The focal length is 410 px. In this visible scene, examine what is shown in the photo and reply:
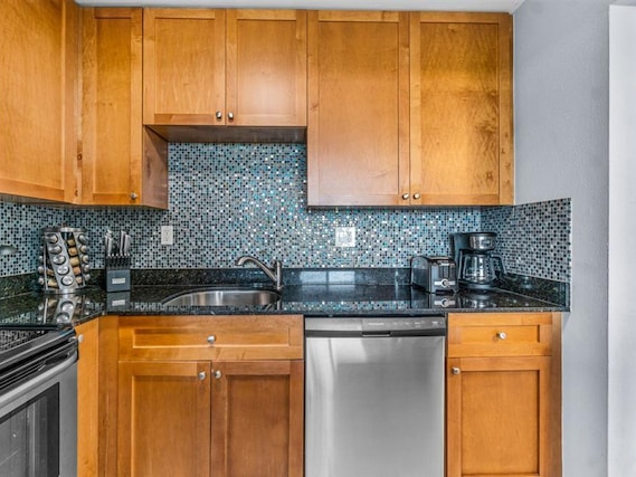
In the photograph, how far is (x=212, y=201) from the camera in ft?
7.18

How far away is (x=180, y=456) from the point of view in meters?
1.56

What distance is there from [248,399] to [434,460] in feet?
2.47

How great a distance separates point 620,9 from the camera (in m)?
1.42

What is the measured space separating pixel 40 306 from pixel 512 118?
2212 millimetres

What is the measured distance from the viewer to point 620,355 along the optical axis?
1428 millimetres

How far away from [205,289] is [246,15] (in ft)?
4.35

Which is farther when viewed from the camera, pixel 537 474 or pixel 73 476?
pixel 537 474

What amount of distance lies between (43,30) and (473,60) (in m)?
1.86

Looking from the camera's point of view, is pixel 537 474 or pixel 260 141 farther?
pixel 260 141

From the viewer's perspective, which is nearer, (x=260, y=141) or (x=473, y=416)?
(x=473, y=416)

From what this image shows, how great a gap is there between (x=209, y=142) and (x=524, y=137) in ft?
5.07

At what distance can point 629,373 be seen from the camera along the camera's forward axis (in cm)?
143

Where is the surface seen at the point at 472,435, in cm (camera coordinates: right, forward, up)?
(61, 165, -78)

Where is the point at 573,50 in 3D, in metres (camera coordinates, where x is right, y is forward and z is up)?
(0.97, 1.59, 0.71)

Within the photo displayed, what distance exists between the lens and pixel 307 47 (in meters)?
1.90

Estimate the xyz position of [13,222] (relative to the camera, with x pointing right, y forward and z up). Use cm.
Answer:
(-138, 183, 7)

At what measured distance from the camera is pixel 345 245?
224 cm

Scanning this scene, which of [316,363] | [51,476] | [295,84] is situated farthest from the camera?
[295,84]

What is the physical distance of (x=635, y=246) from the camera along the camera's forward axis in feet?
4.69

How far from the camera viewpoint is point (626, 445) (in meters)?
1.42

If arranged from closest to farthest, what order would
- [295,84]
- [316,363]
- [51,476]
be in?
[51,476] → [316,363] → [295,84]

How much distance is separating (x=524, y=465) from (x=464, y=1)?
2.00 meters
